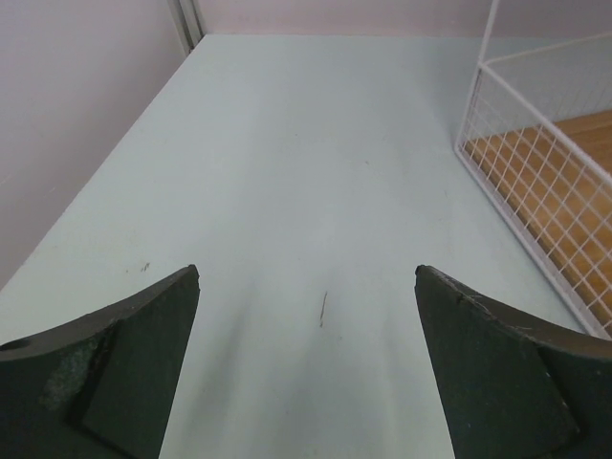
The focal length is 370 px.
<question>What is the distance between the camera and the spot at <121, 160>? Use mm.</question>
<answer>358 mm</answer>
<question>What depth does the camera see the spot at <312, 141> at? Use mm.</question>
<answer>352 mm</answer>
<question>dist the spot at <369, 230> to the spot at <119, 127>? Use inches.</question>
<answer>13.0 in</answer>
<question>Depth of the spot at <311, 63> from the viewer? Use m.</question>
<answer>0.443 m</answer>
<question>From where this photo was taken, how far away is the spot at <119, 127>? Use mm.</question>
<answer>432 mm</answer>
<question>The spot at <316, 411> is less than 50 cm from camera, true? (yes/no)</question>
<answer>yes</answer>
